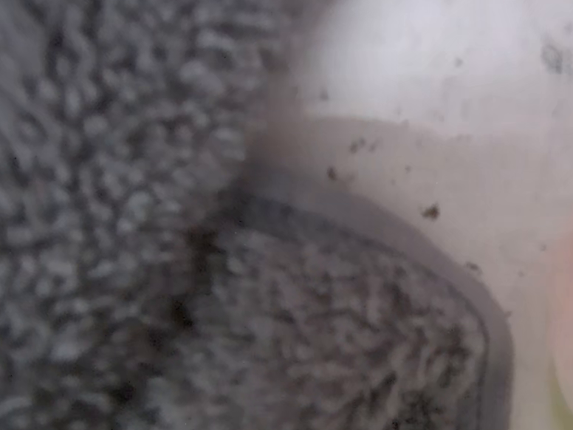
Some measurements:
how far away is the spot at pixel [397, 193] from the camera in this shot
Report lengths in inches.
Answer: It's 2.9 in away.
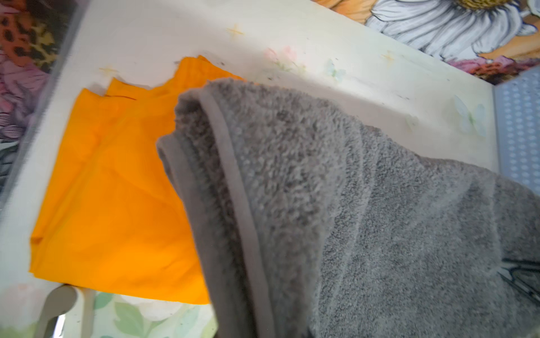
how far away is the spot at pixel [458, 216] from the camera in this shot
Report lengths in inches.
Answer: It's 6.7 in away.
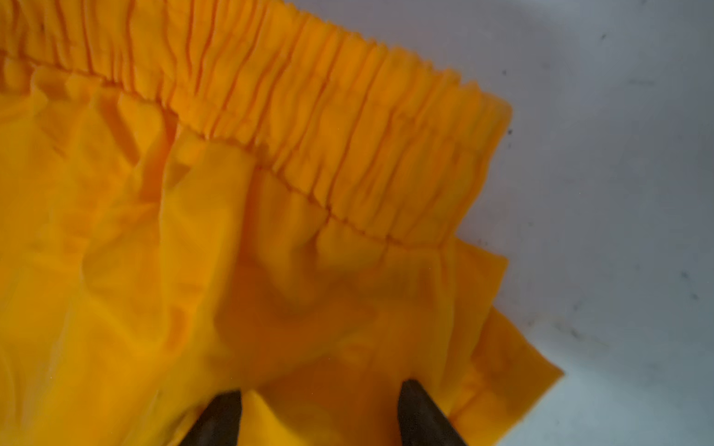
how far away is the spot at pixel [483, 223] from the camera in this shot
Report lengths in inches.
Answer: It's 4.9 in away.
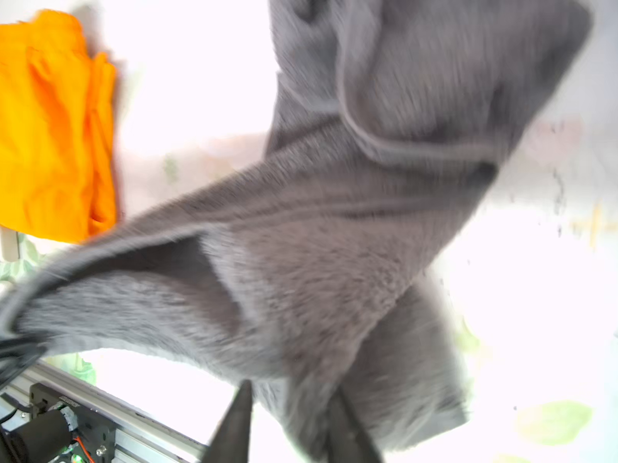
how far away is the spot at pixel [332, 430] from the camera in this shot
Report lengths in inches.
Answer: It's 2.7 in away.
